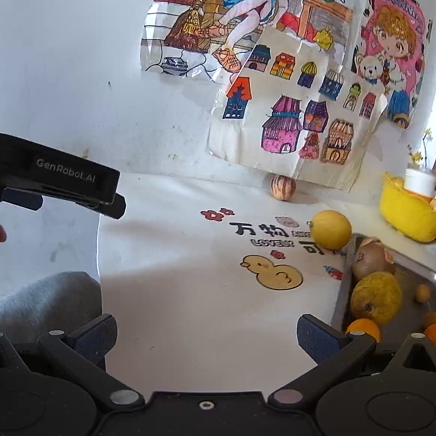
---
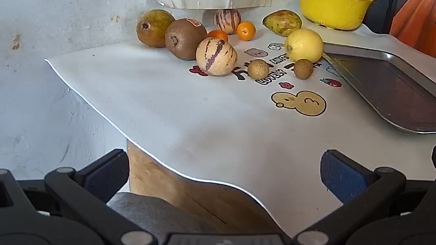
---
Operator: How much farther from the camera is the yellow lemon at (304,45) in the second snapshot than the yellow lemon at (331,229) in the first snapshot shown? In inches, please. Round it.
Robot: 3 inches
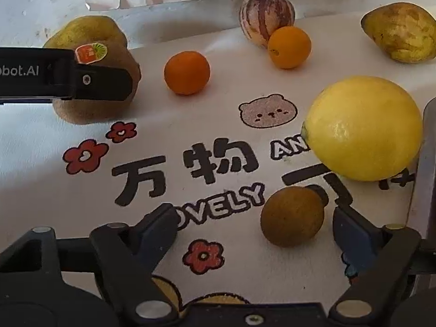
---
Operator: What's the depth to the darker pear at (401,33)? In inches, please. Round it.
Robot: 10 inches
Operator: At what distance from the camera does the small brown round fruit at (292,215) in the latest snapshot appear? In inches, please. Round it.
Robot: 6 inches
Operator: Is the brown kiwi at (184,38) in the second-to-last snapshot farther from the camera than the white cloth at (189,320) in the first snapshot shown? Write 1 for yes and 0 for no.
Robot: 1
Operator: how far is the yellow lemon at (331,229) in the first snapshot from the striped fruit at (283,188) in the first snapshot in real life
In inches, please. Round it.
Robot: 6 inches
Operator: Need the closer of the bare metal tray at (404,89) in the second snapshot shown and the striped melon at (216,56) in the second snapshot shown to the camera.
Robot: the striped melon
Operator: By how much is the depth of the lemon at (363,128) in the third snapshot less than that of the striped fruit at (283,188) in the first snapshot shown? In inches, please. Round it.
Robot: 13 inches
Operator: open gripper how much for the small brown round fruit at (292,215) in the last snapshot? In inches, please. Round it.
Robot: 1 inch
